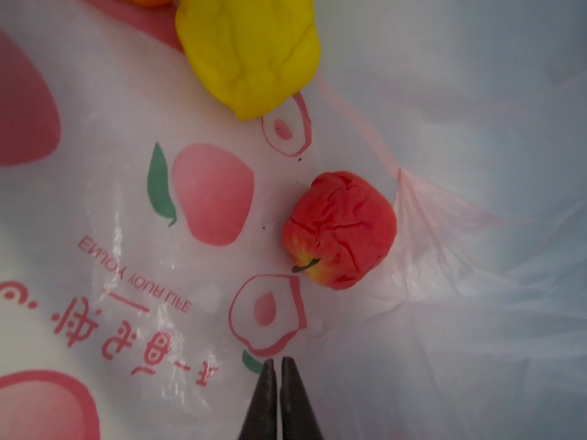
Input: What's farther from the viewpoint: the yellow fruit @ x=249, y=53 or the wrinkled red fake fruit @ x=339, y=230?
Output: I think the wrinkled red fake fruit.
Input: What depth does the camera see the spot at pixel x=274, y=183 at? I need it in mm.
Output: 179 millimeters, roughly.
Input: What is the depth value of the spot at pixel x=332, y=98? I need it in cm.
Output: 21.4 centimeters or so.
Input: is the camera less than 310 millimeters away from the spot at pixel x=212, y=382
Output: Yes
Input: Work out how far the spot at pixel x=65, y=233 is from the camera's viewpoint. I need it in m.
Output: 0.107 meters or so.
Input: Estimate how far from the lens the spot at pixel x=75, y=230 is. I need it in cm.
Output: Somewhere near 10.9 centimeters.
